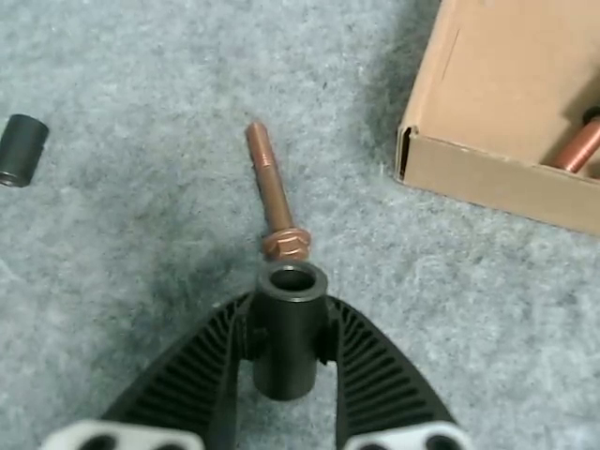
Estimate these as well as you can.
camera to the loose bolt seen at (x=273, y=187) distance pls
0.189 m.
camera to the black sleeve seen at (x=292, y=360) distance pls
0.116 m.
camera to point (x=185, y=141) distance pls
0.217 m.
